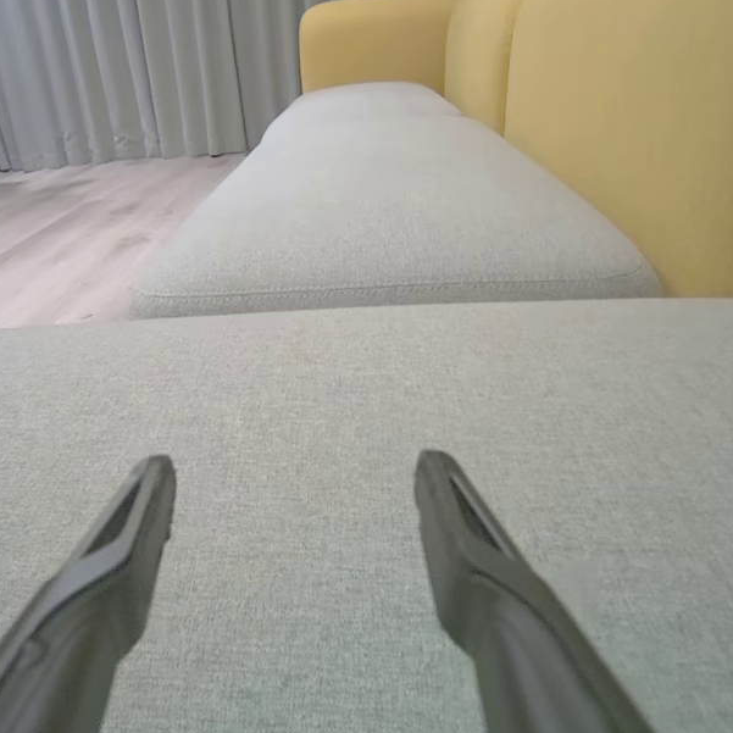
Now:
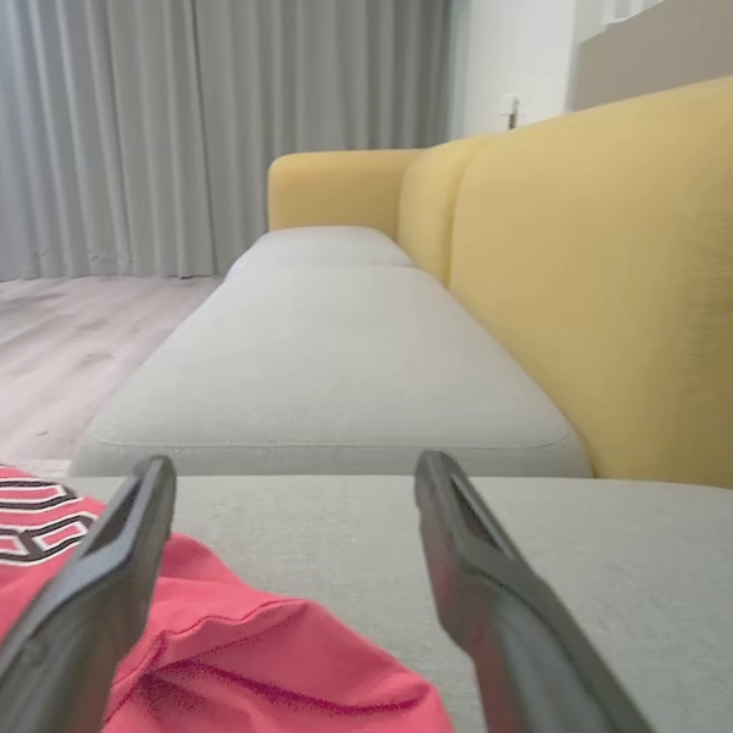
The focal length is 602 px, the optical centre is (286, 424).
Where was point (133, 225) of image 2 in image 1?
[157, 100]
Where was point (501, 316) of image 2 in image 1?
[564, 156]
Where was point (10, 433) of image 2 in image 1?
[55, 318]
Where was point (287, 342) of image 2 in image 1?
[332, 189]
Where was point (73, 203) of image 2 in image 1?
[93, 80]
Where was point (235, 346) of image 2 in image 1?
[278, 197]
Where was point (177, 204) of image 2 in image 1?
[202, 73]
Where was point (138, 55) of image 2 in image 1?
out of view
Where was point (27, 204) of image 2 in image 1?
[46, 85]
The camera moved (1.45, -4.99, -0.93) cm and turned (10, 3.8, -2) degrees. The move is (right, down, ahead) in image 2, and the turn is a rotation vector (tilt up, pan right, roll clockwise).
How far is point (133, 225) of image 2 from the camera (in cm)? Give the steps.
Same point in image 1: (157, 100)
Lens distortion: small
Without the rotation = (157, 100) rotated by (-10, -3.8, 2) degrees = (135, 217)
Shift in y = 217 - 225 = -8 px, too small to triangulate
Depth ≈ 362.1 cm
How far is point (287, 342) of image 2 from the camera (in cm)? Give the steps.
Same point in image 1: (332, 189)
Lens distortion: small
Without the rotation = (332, 189) rotated by (-10, -3.8, 2) degrees = (297, 305)
Shift in y = 305 - 342 = -37 px
Pixels from centre = 305 - 424 = -119 px
Depth = (focal length * move down - pixels from centre * move ahead) / shift = (602 * (-4.99) - (-119) * (-0.93)) / (-37) = (-3003.98 - 110.67) / (-37) = -3114.65 / (-37) = 84.2 cm
